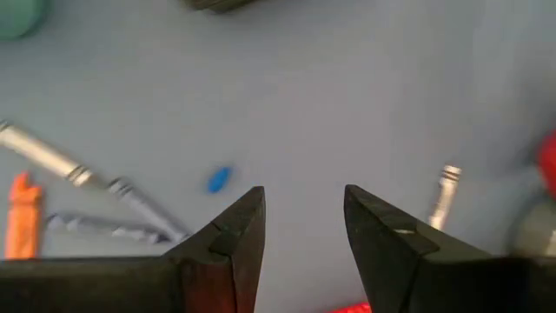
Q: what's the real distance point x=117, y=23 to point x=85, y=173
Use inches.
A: 4.5 in
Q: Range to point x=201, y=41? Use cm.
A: 21.5 cm
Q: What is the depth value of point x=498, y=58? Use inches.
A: 9.4 in
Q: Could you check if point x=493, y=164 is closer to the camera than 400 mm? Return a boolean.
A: True
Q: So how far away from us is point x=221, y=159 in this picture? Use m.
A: 0.225 m
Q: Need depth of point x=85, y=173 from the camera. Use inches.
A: 8.3 in
